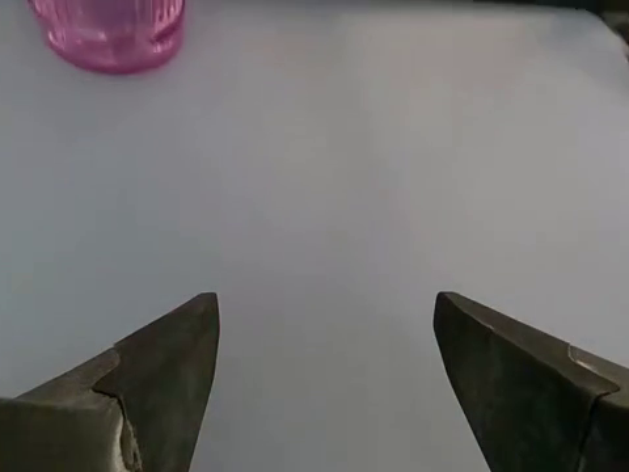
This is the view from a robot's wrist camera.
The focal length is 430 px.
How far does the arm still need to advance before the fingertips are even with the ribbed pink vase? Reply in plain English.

About 102 millimetres, forward only.

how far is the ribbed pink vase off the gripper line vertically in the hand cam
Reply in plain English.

75 millimetres up relative to the gripper axis.

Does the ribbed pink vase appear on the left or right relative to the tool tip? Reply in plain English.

That's left.

